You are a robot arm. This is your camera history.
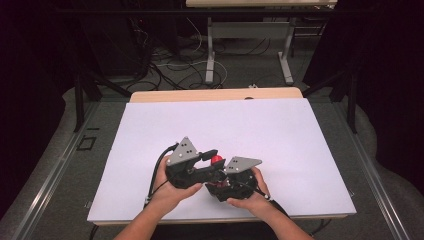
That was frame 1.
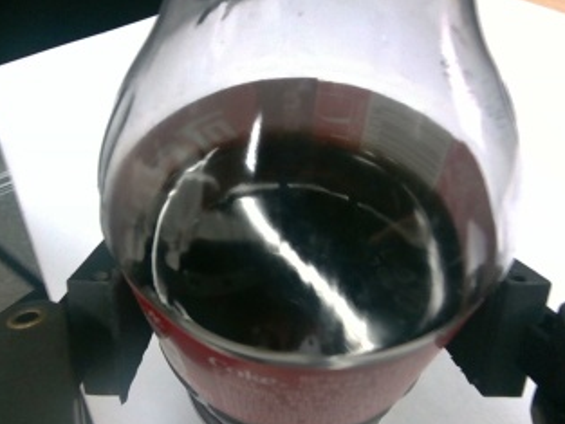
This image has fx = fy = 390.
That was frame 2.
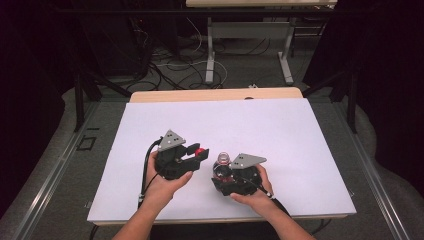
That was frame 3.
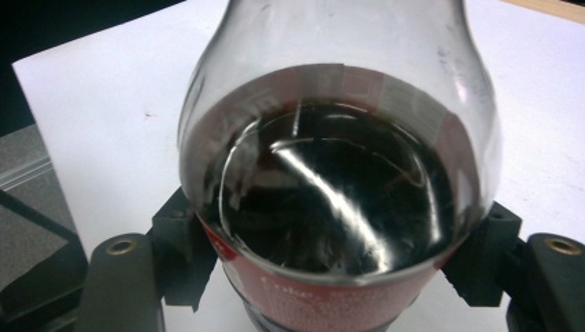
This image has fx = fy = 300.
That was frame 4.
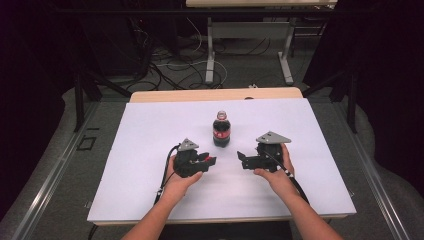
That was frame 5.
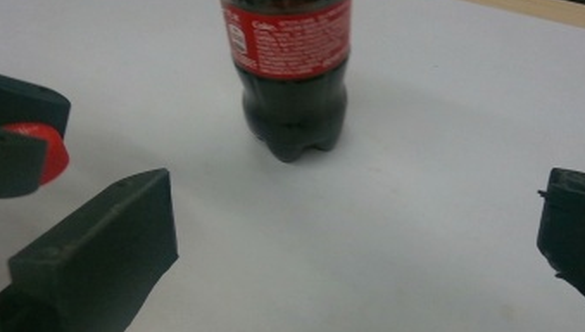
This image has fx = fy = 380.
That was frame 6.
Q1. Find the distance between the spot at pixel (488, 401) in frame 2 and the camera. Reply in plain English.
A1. Close to 17.2 centimetres.

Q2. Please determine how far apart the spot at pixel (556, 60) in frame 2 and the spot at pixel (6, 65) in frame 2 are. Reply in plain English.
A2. They're about 49.1 centimetres apart.

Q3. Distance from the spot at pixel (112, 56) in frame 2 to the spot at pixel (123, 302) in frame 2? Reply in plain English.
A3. Around 35.4 centimetres, point to point.

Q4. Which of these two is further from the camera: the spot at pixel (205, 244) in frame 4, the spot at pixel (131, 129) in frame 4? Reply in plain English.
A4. The spot at pixel (131, 129) in frame 4, I'd say.

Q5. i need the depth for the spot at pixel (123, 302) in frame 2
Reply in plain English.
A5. The depth is 7.7 centimetres.

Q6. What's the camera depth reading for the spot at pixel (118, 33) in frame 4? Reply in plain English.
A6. Somewhere near 38.5 centimetres.

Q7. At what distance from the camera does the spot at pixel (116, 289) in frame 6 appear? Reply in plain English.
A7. Roughly 6.6 centimetres from the viewpoint.

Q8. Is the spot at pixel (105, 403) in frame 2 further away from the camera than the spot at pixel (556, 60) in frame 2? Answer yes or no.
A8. no

